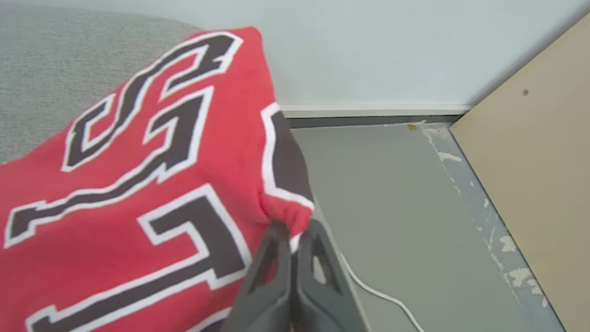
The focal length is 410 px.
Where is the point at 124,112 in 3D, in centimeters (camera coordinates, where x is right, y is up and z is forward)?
(-5.3, 1.6, 13.3)

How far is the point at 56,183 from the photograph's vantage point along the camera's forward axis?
0.129m

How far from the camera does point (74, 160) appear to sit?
0.440 ft

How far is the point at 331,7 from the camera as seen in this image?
0.566m

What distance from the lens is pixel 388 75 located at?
0.730 m

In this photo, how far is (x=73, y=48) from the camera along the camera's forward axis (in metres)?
0.304

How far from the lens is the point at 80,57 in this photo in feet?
0.990

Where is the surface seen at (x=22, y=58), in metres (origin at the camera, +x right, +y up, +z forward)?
(-0.176, 0.069, 0.277)

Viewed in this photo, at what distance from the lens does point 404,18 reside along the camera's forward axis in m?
0.623

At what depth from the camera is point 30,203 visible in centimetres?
12.3

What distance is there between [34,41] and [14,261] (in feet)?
0.765

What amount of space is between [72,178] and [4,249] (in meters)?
0.027

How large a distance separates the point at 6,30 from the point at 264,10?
30.9 cm

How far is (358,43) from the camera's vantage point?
640 millimetres

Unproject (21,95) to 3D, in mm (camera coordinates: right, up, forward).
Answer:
(-166, 42, 258)
